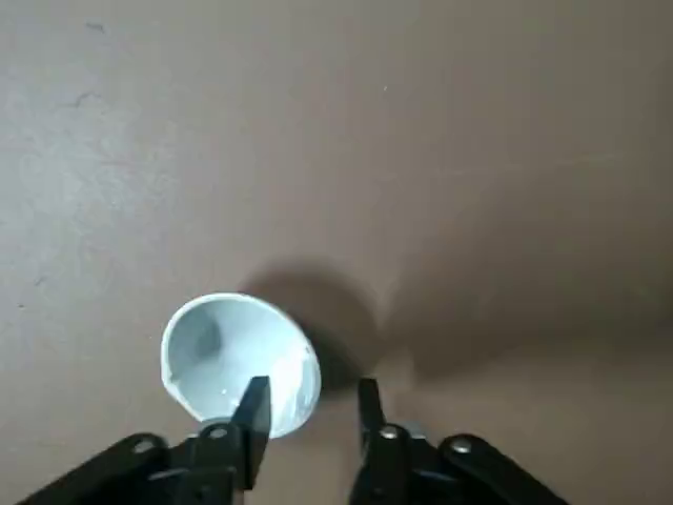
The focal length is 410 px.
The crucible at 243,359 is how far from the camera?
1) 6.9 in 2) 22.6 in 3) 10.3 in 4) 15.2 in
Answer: 1
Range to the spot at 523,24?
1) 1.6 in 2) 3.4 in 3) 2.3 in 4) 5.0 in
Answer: 4
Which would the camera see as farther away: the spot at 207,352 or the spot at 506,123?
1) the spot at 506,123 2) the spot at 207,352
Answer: 2
